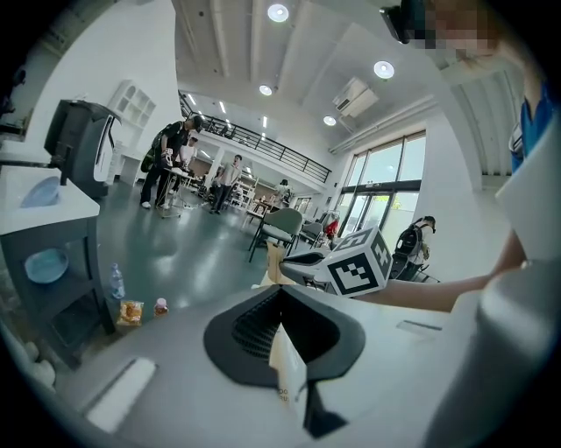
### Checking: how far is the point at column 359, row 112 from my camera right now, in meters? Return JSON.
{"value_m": 3.634}

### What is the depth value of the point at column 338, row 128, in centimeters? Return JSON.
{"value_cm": 528.6}

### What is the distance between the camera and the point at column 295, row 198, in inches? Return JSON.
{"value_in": 324.0}

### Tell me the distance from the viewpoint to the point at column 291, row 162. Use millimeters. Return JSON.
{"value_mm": 6040}

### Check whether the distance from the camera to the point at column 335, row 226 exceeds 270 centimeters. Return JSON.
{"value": true}

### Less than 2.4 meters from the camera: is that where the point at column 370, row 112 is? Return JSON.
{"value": false}

